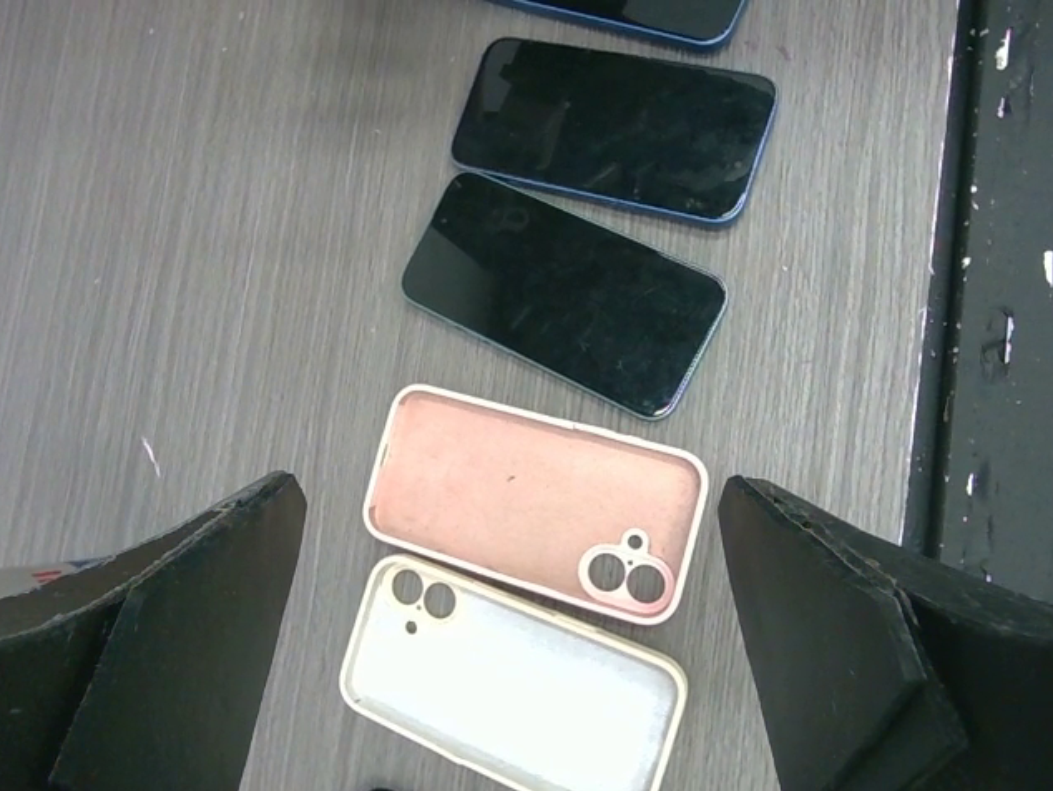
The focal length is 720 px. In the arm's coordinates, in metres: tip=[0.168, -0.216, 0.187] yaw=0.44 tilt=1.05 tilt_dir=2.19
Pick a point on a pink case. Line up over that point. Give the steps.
Pink case: at (548, 502)
Spot straight below the gripper: (643, 502)
Error right in the image ~ -0.043 m
Error up in the image ~ 0.000 m
Image right, in the arm's axes = (cos(yaw), sin(yaw)) = (cos(0.44), sin(0.44)) = (0.905, 0.426)
Image up, in the arm's axes = (-sin(yaw), cos(yaw)) = (-0.426, 0.905)
Move = error right * image right + error up * image up = -0.043 * (0.905, 0.426) + 0.000 * (-0.426, 0.905) = (-0.039, -0.018) m
Goal = tip + move = (0.168, -0.216) + (-0.039, -0.018) = (0.129, -0.234) m
Distance to move = sqrt((-0.039)**2 + (-0.018)**2) = 0.043 m
Lined up to begin with (within 0.02 m)? 0.043 >= 0.02, so no
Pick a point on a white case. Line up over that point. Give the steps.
White case: at (514, 688)
Spot straight below the gripper: (643, 502)
Error right in the image ~ -0.059 m
Error up in the image ~ -0.081 m
Image right, in the arm's axes = (cos(yaw), sin(yaw)) = (cos(0.44), sin(0.44)) = (0.905, 0.426)
Image up, in the arm's axes = (-sin(yaw), cos(yaw)) = (-0.426, 0.905)
Move = error right * image right + error up * image up = -0.059 * (0.905, 0.426) + (-0.081) * (-0.426, 0.905) = (-0.019, -0.098) m
Goal = tip + move = (0.168, -0.216) + (-0.019, -0.098) = (0.149, -0.314) m
Distance to move = sqrt((-0.019)**2 + (-0.098)**2) = 0.100 m
Lined up to begin with (within 0.02 m)? 0.100 >= 0.02, so no
